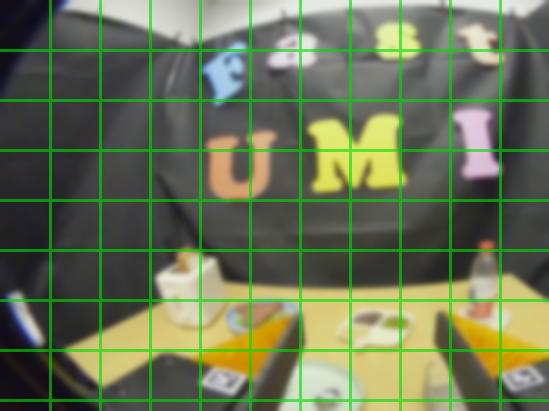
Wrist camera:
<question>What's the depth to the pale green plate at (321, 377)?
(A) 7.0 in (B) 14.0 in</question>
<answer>B</answer>
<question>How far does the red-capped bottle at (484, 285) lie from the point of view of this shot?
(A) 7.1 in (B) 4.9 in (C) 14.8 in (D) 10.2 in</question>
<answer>C</answer>
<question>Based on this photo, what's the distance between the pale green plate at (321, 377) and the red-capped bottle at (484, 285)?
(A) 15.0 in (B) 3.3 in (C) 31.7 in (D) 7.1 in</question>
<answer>A</answer>
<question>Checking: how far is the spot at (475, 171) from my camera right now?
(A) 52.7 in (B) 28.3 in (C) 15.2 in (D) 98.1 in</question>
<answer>B</answer>
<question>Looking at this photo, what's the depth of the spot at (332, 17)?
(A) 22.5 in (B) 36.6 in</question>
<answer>B</answer>
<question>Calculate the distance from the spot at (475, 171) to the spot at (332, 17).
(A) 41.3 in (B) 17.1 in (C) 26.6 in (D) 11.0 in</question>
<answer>A</answer>
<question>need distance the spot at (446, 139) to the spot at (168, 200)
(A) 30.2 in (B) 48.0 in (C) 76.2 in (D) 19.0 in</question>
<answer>B</answer>
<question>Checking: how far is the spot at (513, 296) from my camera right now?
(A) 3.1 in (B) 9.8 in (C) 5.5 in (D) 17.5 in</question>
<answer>D</answer>
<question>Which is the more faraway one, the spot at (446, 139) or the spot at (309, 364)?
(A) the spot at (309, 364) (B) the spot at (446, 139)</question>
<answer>B</answer>
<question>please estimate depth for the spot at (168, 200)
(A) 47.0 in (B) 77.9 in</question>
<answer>A</answer>
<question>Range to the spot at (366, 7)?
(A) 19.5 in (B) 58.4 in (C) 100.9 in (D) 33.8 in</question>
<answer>D</answer>
